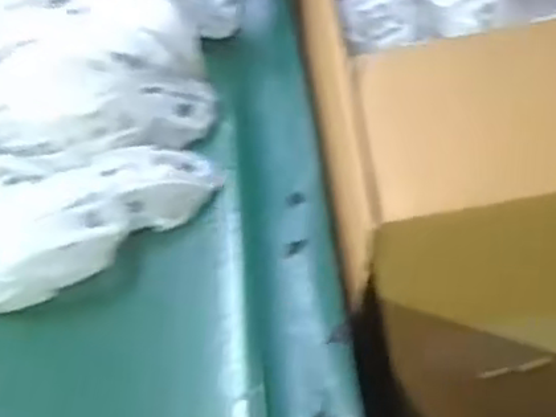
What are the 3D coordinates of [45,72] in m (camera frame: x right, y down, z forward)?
(-0.174, -0.104, 0.643)

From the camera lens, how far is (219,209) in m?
0.588

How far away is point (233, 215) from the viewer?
58.4cm

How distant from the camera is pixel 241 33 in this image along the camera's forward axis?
716 millimetres

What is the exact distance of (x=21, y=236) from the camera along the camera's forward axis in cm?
52.8

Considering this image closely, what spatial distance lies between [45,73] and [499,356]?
15.99 inches

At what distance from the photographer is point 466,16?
659mm

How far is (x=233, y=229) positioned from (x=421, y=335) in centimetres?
15.8

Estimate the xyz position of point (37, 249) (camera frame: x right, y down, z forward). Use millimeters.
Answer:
(-148, 27, 523)

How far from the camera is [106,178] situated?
1.812ft

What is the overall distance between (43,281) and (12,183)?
0.293 ft

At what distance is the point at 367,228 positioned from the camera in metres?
0.455

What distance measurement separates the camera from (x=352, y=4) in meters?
0.690

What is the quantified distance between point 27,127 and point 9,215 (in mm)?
124

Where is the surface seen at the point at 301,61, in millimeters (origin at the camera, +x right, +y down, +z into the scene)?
(23, -127, 688)

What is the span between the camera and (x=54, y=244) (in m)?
0.522

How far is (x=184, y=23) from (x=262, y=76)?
0.080m

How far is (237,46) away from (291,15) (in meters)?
0.069
